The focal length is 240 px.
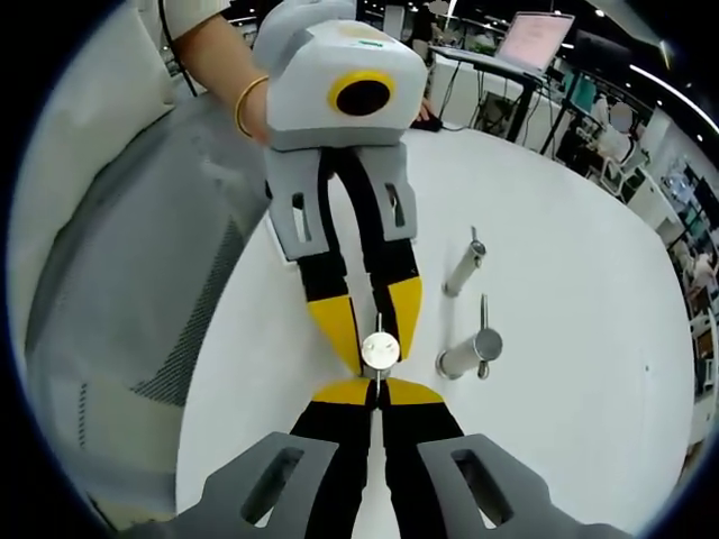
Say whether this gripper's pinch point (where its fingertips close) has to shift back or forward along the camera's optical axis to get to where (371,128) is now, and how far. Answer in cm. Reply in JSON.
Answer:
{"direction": "back", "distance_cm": 2.2}

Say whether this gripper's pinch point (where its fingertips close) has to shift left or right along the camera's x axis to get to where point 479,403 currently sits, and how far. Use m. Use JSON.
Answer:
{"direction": "right", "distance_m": 0.082}

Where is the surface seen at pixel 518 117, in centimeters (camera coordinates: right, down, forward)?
(48.6, -51.8, 54.1)

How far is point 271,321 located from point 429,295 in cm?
13.7

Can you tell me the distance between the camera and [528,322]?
19.1 centimetres

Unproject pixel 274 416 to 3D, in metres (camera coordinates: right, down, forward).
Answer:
(-0.072, 0.106, 0.144)

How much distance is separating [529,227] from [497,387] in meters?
0.213

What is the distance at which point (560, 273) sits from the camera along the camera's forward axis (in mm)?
225

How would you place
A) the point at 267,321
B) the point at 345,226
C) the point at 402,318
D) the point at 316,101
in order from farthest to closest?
the point at 345,226 → the point at 267,321 → the point at 402,318 → the point at 316,101

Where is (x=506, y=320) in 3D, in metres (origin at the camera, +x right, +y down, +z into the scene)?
(0.125, 0.043, 0.192)

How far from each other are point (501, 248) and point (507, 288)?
0.166ft

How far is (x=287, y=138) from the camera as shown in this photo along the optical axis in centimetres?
9.6

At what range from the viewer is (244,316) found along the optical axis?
0.183 meters

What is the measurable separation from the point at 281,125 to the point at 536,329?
0.257m

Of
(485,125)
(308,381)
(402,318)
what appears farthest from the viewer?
(485,125)

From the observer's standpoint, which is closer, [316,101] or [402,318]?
[316,101]

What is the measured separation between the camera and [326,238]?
114 millimetres

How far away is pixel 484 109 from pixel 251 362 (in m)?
2.258

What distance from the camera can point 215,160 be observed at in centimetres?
19.1

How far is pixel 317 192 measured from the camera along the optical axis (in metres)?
0.114

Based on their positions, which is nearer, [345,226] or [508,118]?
[345,226]

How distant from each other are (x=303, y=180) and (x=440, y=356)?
0.510ft

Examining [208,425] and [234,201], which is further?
[234,201]

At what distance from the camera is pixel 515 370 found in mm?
168

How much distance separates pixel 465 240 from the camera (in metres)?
0.238

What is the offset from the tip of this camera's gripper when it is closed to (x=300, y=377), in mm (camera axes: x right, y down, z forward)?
(-57, 16, 36)

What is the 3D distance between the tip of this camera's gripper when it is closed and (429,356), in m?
0.065
